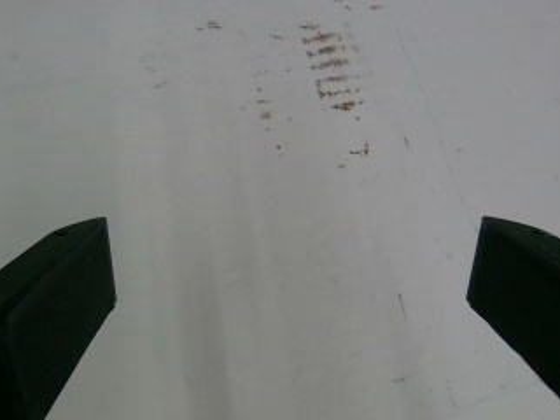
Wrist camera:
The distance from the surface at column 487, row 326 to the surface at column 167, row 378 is 18.4 centimeters.
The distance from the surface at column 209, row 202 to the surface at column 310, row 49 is 13.2 centimeters.
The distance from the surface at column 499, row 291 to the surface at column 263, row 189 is 15.1 centimeters.
